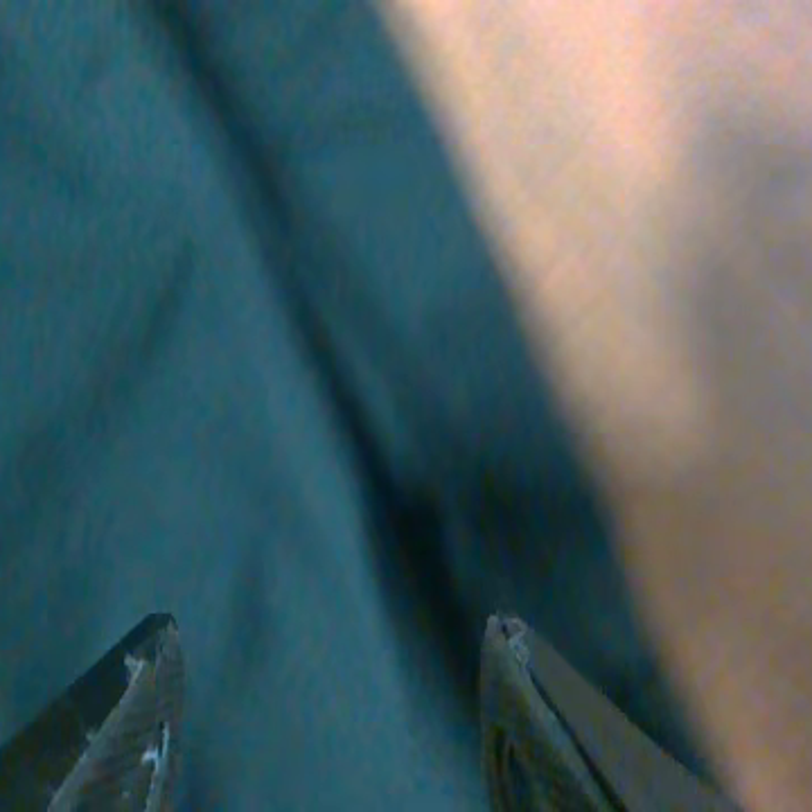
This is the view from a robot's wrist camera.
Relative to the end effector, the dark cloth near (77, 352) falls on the left.
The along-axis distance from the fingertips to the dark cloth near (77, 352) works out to 0.088 m.
